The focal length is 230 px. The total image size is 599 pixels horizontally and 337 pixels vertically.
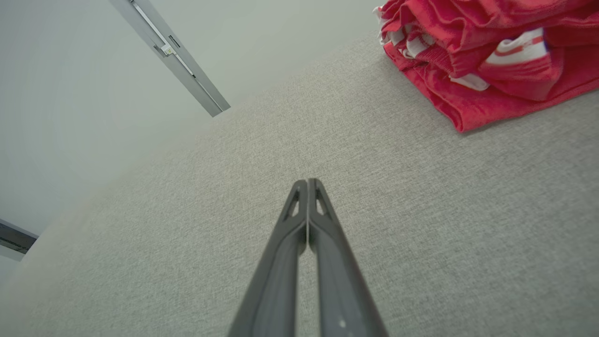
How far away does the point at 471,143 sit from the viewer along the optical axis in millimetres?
159

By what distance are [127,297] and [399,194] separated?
0.26m

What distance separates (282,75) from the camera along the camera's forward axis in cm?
72.5

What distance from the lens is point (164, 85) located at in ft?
2.26

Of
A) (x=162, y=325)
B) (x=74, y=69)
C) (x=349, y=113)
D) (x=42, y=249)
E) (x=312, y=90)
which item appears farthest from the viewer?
(x=74, y=69)

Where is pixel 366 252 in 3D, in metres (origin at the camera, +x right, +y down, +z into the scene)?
(0.043, 0.054, 0.146)

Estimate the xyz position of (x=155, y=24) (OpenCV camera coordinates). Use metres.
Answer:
(-0.376, -0.377, 0.588)

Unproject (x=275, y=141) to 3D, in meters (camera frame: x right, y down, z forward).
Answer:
(-0.026, -0.030, 0.260)

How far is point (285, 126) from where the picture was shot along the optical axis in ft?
0.89

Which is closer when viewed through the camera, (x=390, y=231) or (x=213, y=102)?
(x=390, y=231)

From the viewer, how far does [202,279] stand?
0.18 metres

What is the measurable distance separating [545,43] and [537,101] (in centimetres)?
3.9

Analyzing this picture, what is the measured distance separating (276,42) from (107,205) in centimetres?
57.7

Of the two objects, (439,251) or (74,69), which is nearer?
(439,251)

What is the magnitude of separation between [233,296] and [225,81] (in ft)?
2.23

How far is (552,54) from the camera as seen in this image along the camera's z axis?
135mm

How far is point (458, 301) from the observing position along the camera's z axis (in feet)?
0.37

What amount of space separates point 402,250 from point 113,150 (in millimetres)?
969

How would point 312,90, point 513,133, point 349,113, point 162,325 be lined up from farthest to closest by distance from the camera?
1. point 312,90
2. point 349,113
3. point 162,325
4. point 513,133

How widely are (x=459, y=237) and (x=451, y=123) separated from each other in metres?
0.09

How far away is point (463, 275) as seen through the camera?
0.391ft

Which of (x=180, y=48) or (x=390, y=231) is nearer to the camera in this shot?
(x=390, y=231)

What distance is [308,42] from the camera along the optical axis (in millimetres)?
682
